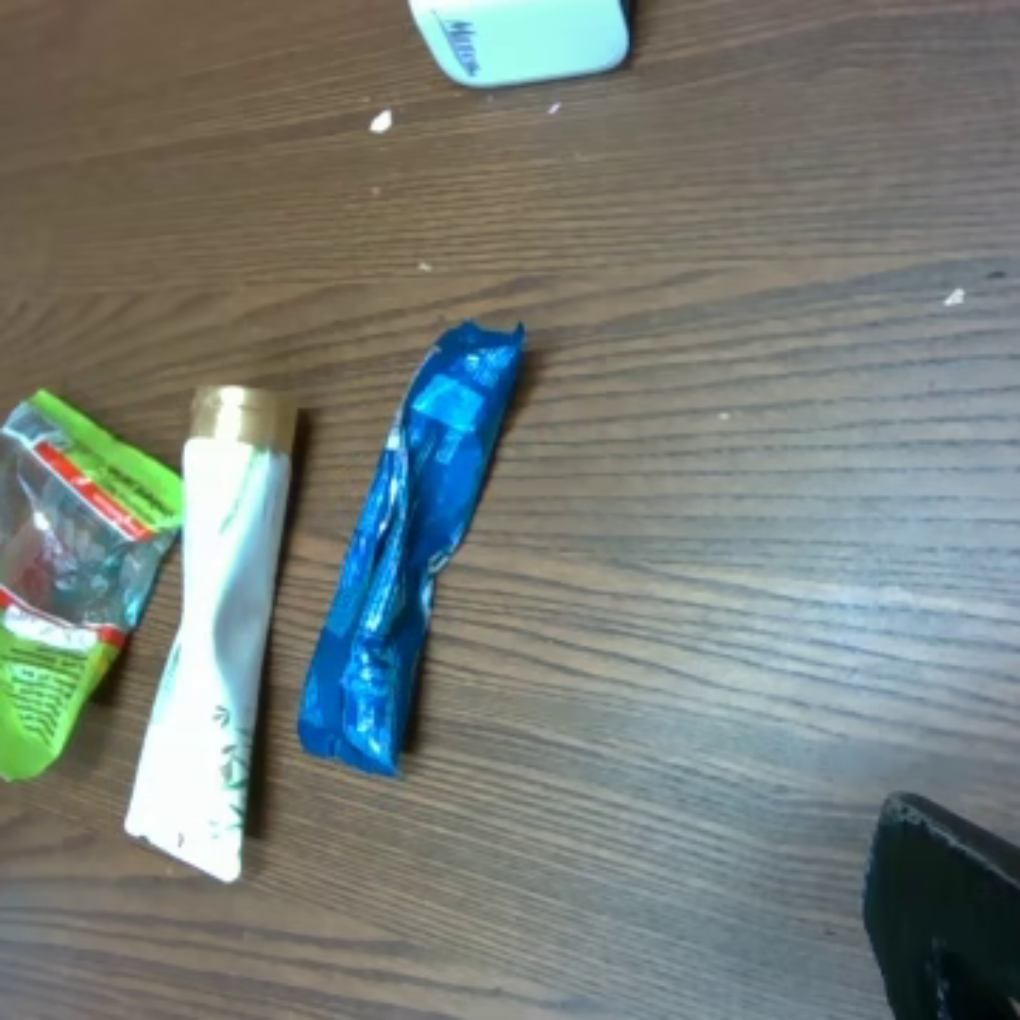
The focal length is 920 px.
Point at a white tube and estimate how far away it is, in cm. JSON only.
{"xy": [188, 803], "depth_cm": 40.0}
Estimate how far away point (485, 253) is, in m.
0.413
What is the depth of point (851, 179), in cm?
34.6
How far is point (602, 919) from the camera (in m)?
0.339
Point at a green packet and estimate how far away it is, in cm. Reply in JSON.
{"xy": [69, 514], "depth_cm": 45.9}
